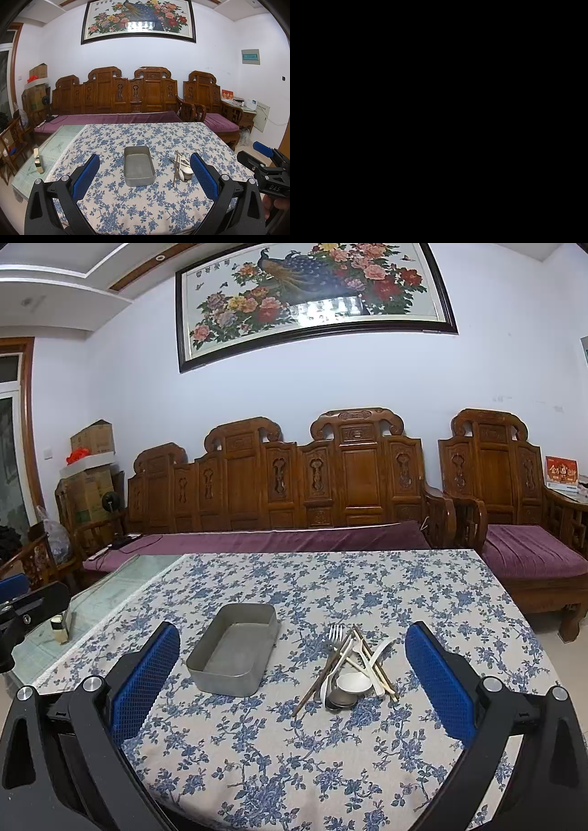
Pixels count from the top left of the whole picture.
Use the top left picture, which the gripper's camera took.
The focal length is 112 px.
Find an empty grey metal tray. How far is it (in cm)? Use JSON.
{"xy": [139, 165], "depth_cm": 49.9}
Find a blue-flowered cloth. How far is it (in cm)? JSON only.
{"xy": [112, 143], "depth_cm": 66.8}
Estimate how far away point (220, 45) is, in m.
1.256
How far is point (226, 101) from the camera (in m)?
1.483
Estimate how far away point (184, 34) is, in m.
1.227
